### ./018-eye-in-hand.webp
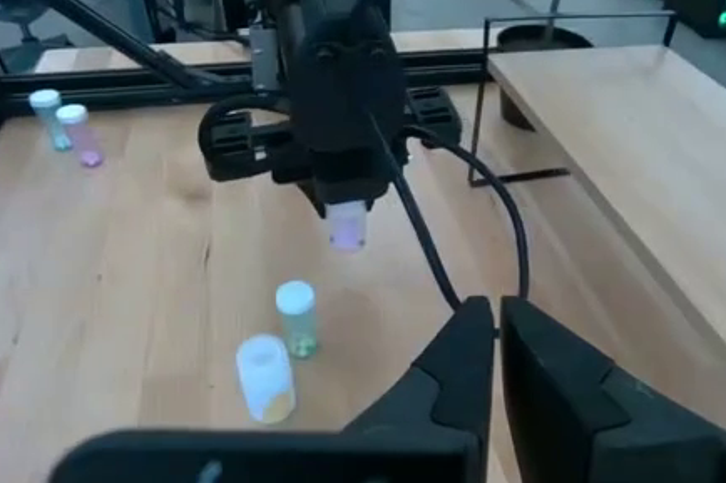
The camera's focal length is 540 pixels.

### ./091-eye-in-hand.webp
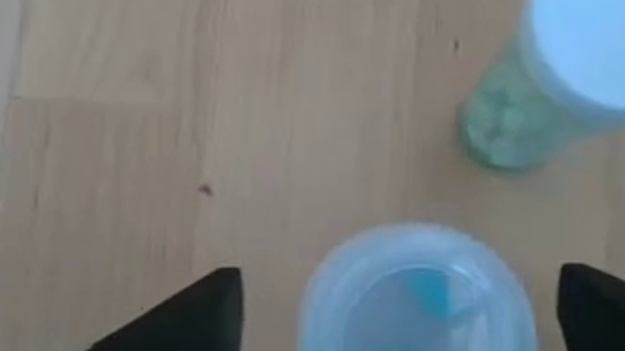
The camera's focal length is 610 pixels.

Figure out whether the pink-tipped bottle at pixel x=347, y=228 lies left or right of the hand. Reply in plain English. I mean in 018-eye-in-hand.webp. Left, no doubt.
